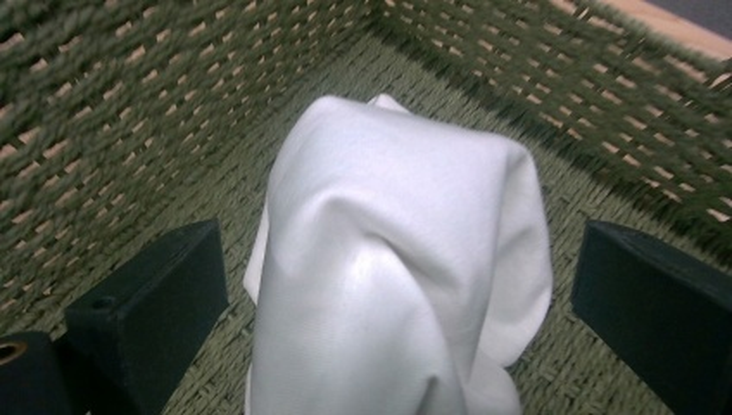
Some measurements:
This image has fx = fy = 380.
**Question:** I'd like the distance from the camera to the cloth near (397,260). (Unit: meters) No need to be exact.
**Answer:** 0.09 metres.

**Question:** Let me check the distance from the cloth near (397,260) to point (353,49). (Unit: meters) No need to be exact.
**Answer:** 0.17 metres.

**Question:** I need to know: is point (404,239) over 0.2 metres from the camera? Write 1 for yes and 0 for no.
**Answer:** 0

